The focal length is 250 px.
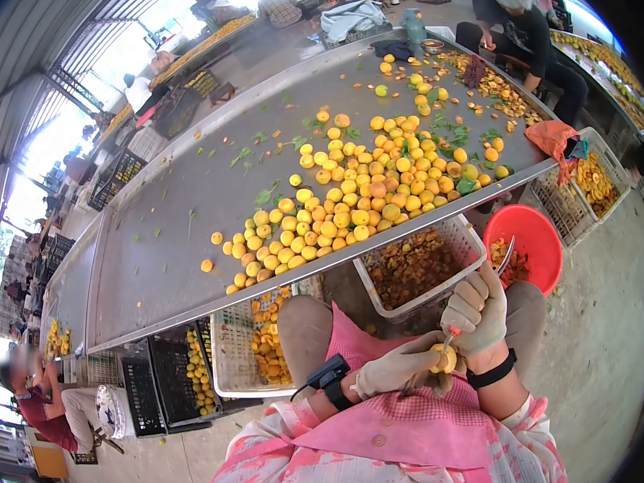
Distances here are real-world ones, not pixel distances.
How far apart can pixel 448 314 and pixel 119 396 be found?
1461mm

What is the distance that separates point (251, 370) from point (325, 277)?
48.8 centimetres

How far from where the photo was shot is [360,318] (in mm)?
923

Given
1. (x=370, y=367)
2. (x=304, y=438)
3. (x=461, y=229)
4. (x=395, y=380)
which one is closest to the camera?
(x=304, y=438)

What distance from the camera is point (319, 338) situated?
0.504m

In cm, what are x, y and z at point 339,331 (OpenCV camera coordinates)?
(4.3, 20.7, 55.7)

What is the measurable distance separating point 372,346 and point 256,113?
1043 millimetres

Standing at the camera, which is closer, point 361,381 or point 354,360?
point 361,381

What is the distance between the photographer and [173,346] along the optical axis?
3.276 ft

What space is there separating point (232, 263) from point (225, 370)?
15.91 inches

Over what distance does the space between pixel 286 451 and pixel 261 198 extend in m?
0.684

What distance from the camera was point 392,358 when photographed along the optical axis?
0.301 m

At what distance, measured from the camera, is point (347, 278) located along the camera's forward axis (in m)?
0.942

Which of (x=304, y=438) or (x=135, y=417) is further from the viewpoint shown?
(x=135, y=417)

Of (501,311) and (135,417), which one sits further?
(135,417)

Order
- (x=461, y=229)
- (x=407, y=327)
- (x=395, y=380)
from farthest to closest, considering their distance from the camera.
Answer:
(x=407, y=327) > (x=461, y=229) > (x=395, y=380)

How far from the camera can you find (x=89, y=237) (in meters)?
1.371

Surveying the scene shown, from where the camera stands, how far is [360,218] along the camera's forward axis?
55.4 centimetres

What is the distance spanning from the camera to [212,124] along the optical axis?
3.658 feet

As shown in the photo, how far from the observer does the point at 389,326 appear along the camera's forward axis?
84.2cm

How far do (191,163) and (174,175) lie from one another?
0.120 metres

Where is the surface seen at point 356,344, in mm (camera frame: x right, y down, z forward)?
(92, 258, 597)

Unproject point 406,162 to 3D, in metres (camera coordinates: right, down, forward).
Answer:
(0.211, -0.198, 0.581)
